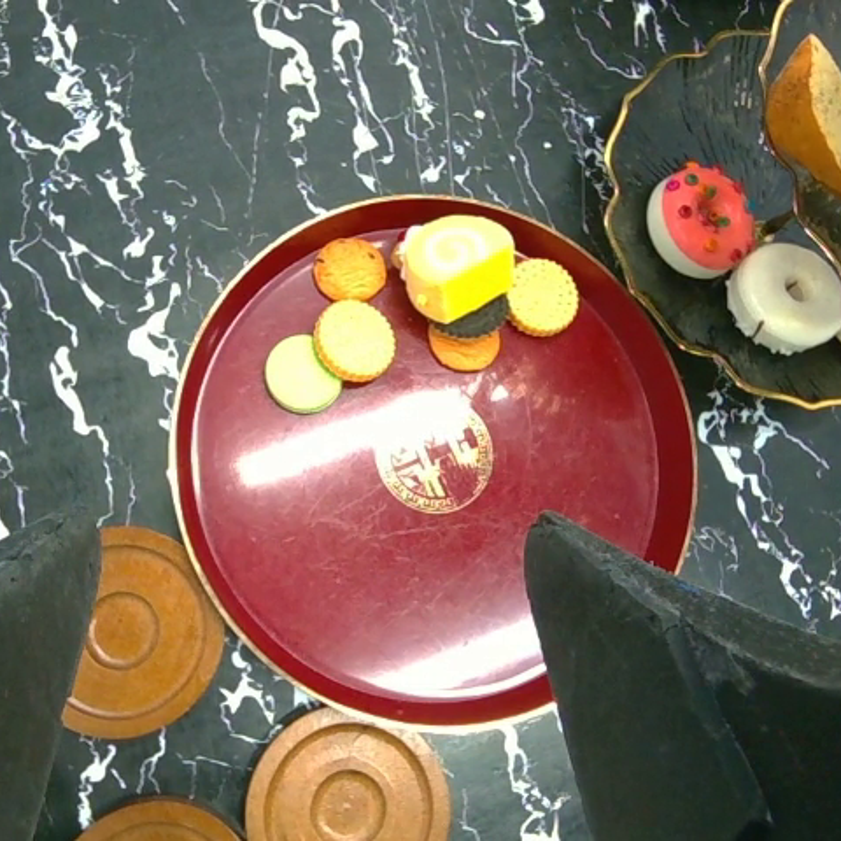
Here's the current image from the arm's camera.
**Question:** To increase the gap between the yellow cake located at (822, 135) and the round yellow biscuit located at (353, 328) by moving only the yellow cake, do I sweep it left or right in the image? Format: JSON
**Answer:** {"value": "right"}

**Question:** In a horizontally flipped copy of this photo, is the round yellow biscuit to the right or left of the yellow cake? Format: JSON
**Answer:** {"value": "right"}

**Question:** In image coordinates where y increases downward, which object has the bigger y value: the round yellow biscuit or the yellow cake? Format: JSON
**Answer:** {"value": "the round yellow biscuit"}

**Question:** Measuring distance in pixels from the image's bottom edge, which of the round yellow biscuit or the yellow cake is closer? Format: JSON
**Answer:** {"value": "the round yellow biscuit"}

